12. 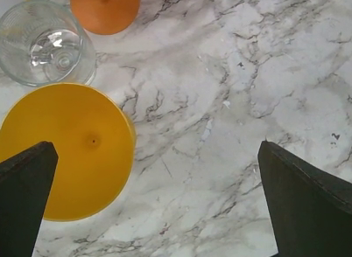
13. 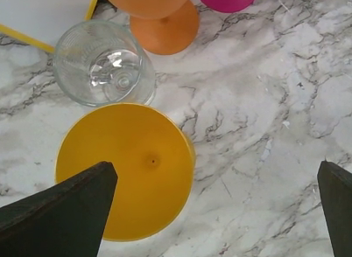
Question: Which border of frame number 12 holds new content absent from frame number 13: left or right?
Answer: right

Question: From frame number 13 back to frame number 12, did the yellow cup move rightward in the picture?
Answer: no

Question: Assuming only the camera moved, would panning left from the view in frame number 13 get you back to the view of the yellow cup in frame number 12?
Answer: no

